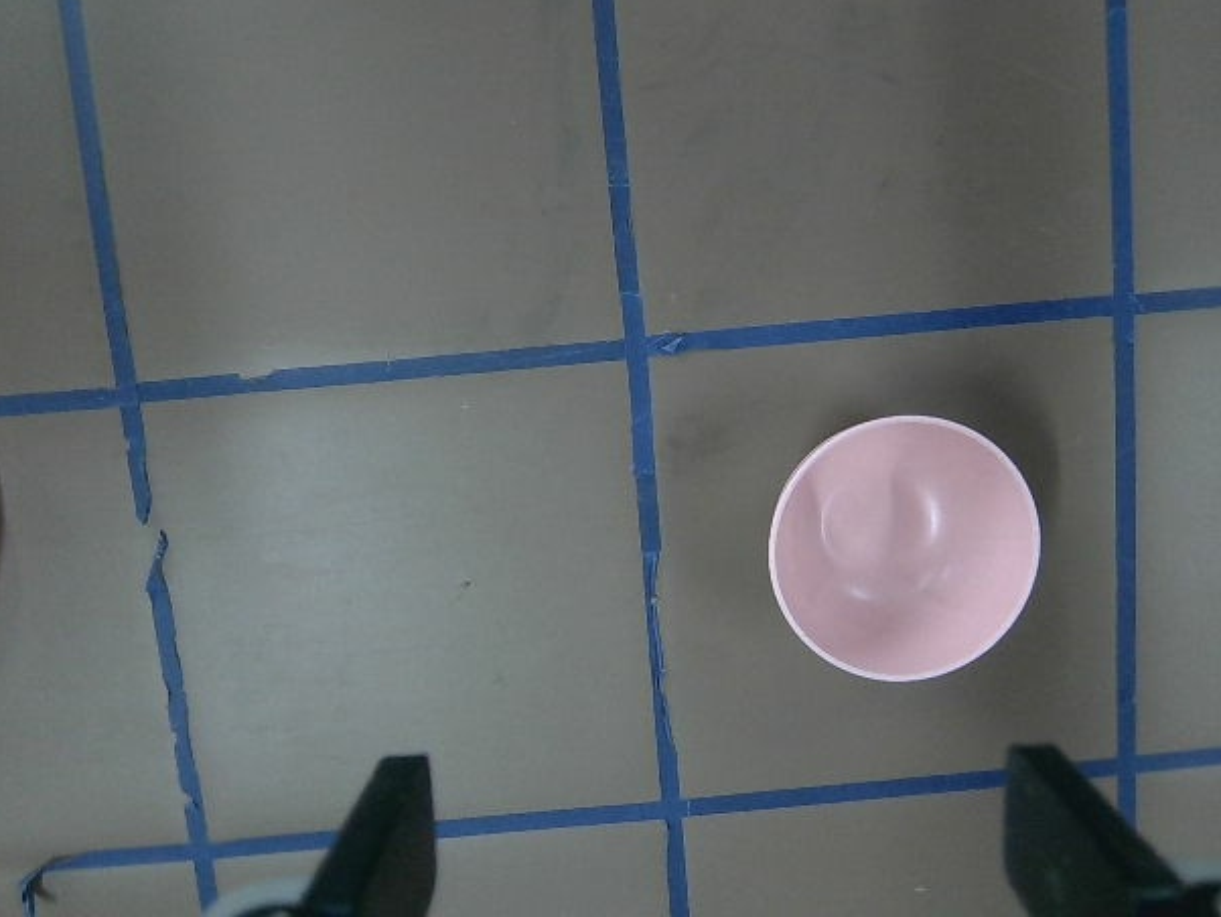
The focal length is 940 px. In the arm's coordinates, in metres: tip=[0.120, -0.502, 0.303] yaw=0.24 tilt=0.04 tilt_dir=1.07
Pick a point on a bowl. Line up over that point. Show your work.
Bowl: at (903, 544)
Where the gripper would land: (657, 504)
Offset right in the picture ≈ 0.122 m
Offset up in the picture ≈ -0.024 m
Picture right, in the arm's axes = (cos(yaw), sin(yaw)) = (cos(0.24), sin(0.24)) = (0.971, 0.238)
Picture up, in the arm's axes = (-sin(yaw), cos(yaw)) = (-0.238, 0.971)
Move = offset right × picture right + offset up × picture up = 0.122 × (0.971, 0.238) + (-0.024) × (-0.238, 0.971) = (0.124, 0.006) m
New position = tip + move = (0.120, -0.502) + (0.124, 0.006) = (0.244, -0.496) m
Length of the move = √(0.124² + 0.006²) = 0.124 m
Lined up already (within 0.02 m)? 0.124 ≥ 0.02, so no
